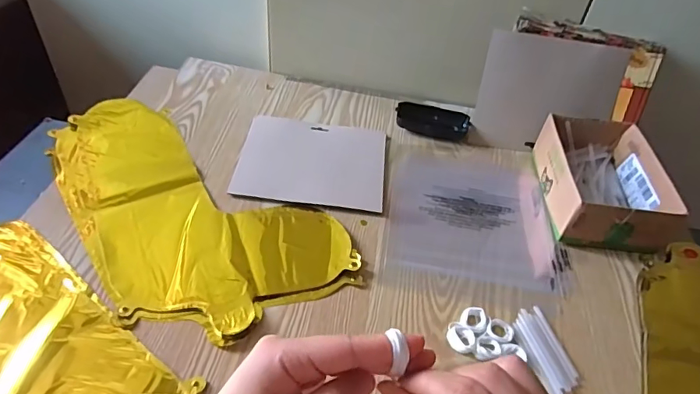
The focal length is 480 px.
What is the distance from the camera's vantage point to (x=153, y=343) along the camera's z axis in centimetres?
44.9

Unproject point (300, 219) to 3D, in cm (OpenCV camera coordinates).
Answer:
(-6.0, 2.7, 57.8)

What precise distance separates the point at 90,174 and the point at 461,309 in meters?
0.476

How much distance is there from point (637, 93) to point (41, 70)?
118.7 cm

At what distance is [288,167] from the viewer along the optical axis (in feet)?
2.133

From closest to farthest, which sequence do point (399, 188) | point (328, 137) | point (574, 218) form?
point (574, 218)
point (399, 188)
point (328, 137)

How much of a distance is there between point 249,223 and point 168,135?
0.670ft

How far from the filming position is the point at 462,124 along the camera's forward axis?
0.741m

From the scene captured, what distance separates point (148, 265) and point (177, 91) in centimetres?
34.7

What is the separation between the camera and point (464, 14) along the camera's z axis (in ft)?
2.348

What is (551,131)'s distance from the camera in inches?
25.70

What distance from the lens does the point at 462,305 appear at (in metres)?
0.510

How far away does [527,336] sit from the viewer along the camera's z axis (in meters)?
0.483

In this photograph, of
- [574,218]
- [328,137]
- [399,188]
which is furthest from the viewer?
[328,137]

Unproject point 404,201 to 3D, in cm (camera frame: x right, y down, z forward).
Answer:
(7.0, 0.6, 62.0)

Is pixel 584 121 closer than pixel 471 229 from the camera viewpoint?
No

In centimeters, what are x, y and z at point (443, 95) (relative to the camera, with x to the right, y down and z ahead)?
(15.2, -16.6, 78.1)

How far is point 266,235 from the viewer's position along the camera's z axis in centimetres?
55.3

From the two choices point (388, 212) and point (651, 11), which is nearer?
point (388, 212)

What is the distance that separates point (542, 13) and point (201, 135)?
1.708ft

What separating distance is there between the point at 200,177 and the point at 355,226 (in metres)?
0.210

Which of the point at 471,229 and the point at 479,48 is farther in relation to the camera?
the point at 479,48

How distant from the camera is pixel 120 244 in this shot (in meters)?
0.526
